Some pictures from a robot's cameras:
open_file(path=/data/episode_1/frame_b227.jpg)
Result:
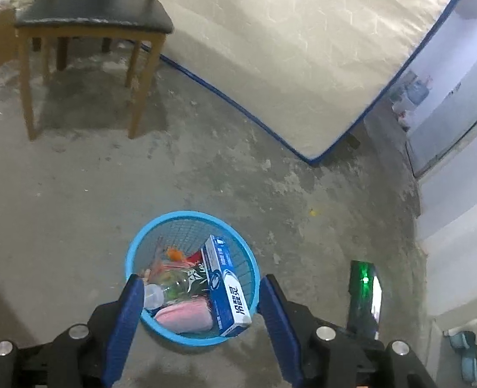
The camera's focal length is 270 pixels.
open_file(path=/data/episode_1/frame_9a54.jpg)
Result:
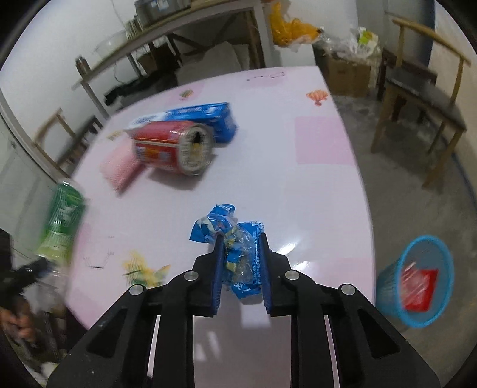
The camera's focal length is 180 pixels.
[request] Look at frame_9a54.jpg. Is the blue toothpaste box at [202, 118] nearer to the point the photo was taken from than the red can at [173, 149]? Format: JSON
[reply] {"value": false}
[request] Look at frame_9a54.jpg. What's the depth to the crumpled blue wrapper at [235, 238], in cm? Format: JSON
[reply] {"value_cm": 11.8}
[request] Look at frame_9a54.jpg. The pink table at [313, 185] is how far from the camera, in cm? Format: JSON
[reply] {"value_cm": 17.7}
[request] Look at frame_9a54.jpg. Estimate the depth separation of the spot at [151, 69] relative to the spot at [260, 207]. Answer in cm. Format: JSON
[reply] {"value_cm": 104.3}
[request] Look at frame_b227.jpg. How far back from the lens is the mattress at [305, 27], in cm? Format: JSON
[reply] {"value_cm": 87.7}
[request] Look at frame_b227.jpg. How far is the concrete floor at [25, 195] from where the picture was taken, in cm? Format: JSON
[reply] {"value_cm": 53.8}
